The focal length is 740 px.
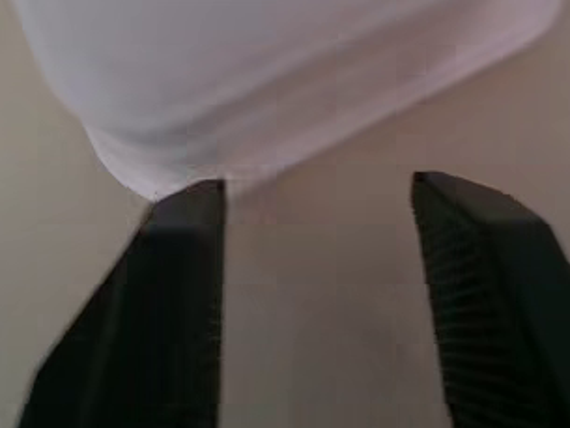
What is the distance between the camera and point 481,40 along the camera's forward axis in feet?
0.378

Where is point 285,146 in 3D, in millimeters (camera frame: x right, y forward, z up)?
(0, 107, 10)

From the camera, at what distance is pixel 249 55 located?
92 millimetres

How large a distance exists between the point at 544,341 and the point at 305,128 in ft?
0.166

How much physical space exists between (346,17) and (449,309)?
0.039 m

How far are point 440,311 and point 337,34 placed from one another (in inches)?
1.47

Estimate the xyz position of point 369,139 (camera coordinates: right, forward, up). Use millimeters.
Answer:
(13, 119, 12)

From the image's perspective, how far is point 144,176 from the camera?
0.102 meters

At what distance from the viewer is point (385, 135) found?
119 millimetres

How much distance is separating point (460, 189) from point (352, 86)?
2.4 centimetres

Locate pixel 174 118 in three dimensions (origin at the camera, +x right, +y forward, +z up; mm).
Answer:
(-14, 92, 12)

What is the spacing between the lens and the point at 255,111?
0.095 metres

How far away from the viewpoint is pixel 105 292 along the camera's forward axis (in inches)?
2.81

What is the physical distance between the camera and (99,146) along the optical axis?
9.9cm

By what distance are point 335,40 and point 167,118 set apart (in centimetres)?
2.4

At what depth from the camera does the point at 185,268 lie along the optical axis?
0.072 m

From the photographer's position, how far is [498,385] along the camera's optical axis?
7.1cm

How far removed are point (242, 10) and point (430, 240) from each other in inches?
1.49
